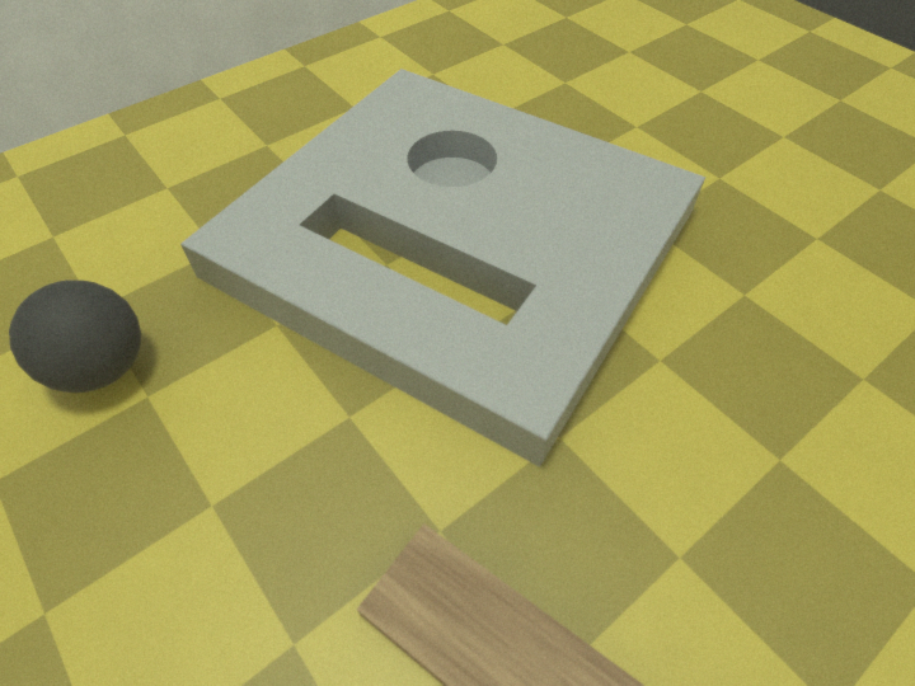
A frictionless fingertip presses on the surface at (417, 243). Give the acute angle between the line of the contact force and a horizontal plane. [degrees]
0
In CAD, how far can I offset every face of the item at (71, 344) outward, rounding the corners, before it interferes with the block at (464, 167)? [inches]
1.3
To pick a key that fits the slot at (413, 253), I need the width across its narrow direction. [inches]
1.0
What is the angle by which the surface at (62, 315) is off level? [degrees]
23
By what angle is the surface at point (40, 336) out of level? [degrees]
37
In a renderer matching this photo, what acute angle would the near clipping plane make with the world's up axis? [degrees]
54
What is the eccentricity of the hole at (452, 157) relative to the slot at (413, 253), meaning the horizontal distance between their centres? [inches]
2.6
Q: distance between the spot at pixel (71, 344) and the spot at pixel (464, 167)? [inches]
7.6
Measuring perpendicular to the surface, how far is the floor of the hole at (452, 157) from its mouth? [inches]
0.6
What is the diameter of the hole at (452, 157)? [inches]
1.7
